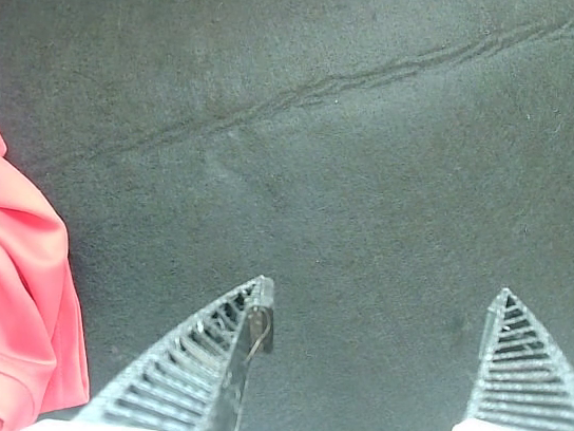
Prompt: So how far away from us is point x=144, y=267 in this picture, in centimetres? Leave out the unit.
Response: 29.5

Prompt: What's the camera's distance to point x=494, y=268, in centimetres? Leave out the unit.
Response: 32.4

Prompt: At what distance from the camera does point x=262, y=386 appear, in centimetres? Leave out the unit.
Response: 28.9

